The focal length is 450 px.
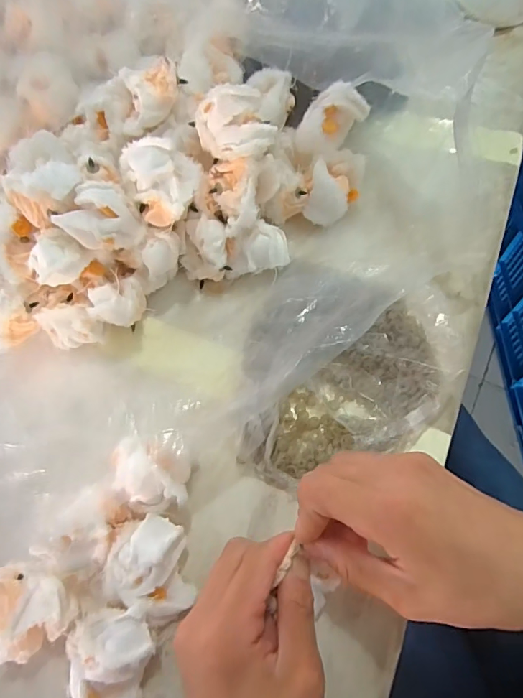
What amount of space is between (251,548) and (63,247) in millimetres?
252

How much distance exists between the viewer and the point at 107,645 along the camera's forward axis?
0.259 meters

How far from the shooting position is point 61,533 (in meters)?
0.274

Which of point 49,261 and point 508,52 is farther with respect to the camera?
point 508,52

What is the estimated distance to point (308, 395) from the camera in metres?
0.342

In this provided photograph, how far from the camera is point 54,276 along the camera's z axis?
33.6 cm

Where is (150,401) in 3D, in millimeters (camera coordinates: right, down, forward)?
(-83, 39, 334)

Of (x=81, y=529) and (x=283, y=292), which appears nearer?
(x=81, y=529)

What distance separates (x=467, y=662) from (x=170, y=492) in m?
0.350

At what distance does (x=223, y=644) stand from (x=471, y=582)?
12.1 cm

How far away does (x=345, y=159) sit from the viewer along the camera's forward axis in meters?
0.400

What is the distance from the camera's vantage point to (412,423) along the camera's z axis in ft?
1.032

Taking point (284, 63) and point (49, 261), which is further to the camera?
point (284, 63)

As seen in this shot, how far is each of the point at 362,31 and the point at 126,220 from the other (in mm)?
268

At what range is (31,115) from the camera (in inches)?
16.86

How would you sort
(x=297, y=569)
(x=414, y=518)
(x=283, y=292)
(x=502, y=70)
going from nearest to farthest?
(x=414, y=518)
(x=297, y=569)
(x=283, y=292)
(x=502, y=70)

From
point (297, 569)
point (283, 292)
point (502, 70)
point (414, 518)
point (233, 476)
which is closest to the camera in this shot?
point (414, 518)

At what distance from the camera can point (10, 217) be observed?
1.130ft

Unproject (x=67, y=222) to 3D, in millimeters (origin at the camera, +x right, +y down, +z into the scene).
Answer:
(-139, -91, 323)

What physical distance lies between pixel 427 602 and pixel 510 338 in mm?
969

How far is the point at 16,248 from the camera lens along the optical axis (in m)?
0.357

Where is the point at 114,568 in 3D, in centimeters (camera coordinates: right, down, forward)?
(-9.2, 13.8, 28.0)

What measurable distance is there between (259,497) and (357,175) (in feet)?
0.937
